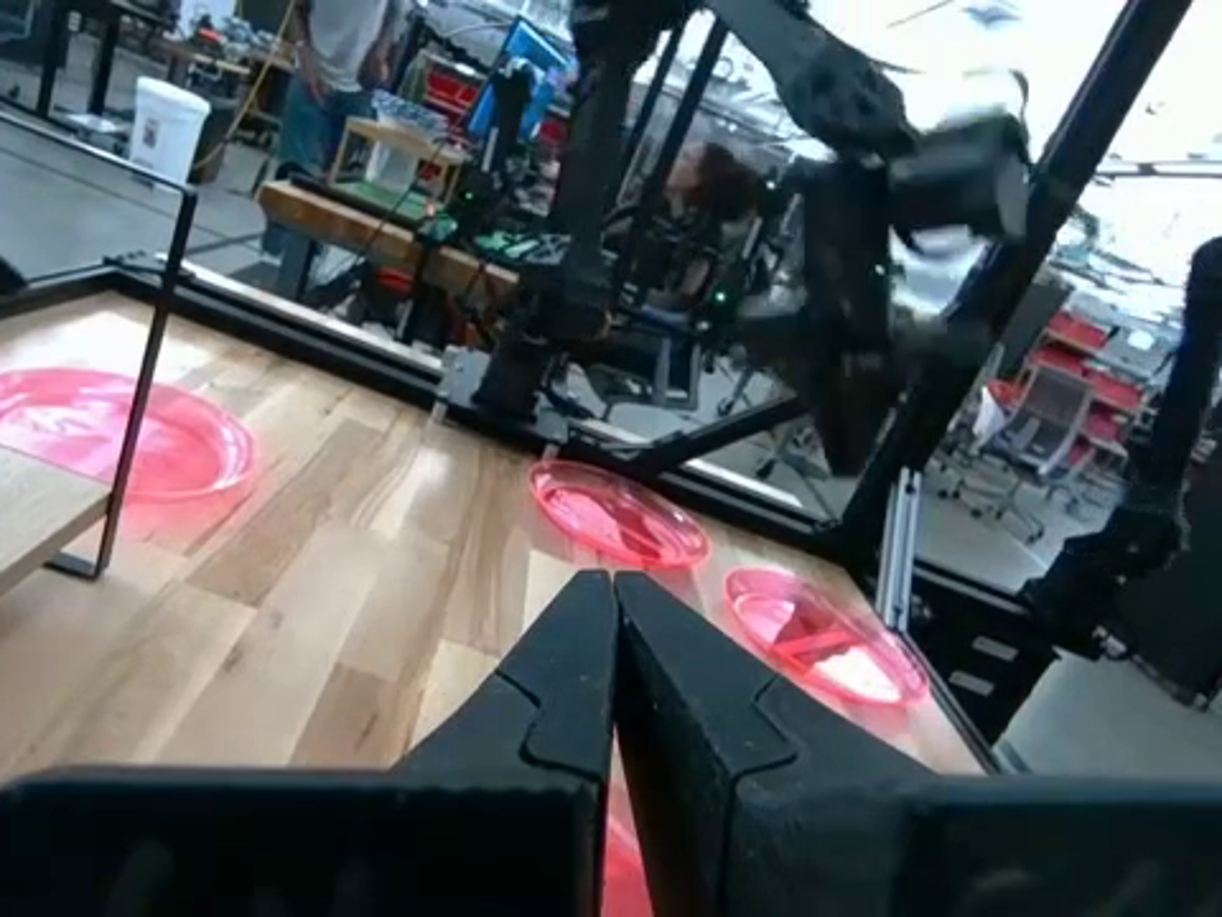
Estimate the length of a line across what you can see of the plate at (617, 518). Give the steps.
True span ≈ 15.6 cm
Edge pixels: (530, 474), (700, 559)
Span in the image = √((700 − 530)² + (559 − 474)²) = 190 px
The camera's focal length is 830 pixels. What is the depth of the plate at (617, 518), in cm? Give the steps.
Distance = focal length × true span ÷ span in the image = 830 × 15.6 ÷ 190 = 68.1 cm
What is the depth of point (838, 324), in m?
0.530
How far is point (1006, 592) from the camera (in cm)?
86.6
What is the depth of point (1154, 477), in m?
0.773
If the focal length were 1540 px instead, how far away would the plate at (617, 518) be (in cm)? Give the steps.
Distance = focal length × true span ÷ span in the image = 1540 × 15.6 ÷ 190 = 126.4 cm
